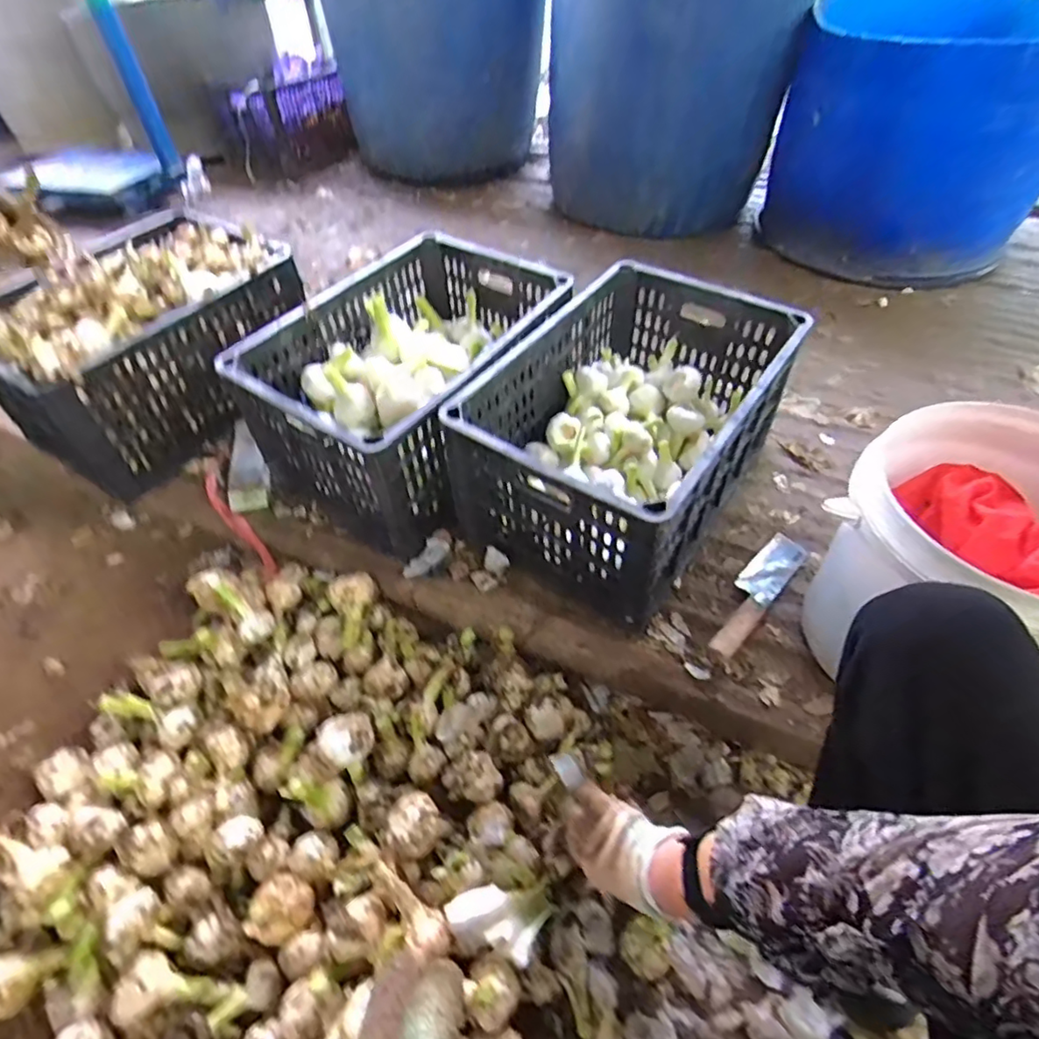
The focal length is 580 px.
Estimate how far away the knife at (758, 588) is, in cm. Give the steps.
Opposite edges: (793, 541), (711, 651)
Real span across the line of sight ≈ 19.1 cm
Apparent span = √((793 - 711)² + (651 - 541)²) = 137 px
Depth = focal length × real span / apparent span = 580 × 19.1 / 137 = 80.9 cm
